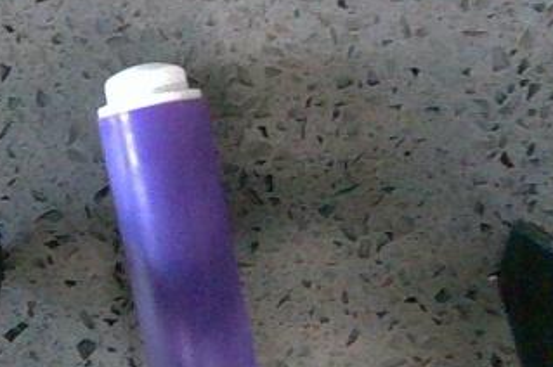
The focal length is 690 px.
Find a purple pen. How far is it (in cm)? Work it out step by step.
Location: (153, 120)
Opposite edges: (135, 301), (240, 281)
Apparent size = √((240 − 135)² + (301 − 281)²) = 107 px
Actual size ≈ 1.4 cm
Depth = focal length × actual size ÷ apparent size = 690 × 1.4 ÷ 107 = 9.0 cm
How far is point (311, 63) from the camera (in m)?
0.10
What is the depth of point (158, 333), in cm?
9.1
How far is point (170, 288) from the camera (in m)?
0.09
